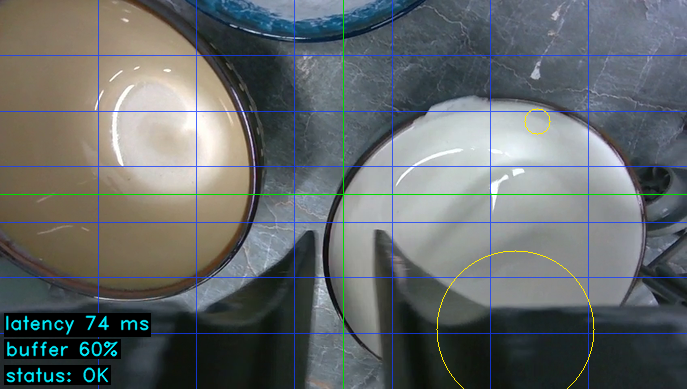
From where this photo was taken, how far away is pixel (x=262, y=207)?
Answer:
18.5 cm.
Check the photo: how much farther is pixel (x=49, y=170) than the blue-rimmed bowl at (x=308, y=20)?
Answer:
3.1 cm.
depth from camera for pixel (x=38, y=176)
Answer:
13.8 cm.
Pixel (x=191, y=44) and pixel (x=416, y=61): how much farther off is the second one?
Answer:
5.4 cm.
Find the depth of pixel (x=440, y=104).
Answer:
16.6 cm.
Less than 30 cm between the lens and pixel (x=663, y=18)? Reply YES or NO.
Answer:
YES.
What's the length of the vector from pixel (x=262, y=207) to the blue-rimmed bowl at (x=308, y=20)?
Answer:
10.3 cm.
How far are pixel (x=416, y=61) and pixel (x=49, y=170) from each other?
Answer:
16.2 cm.
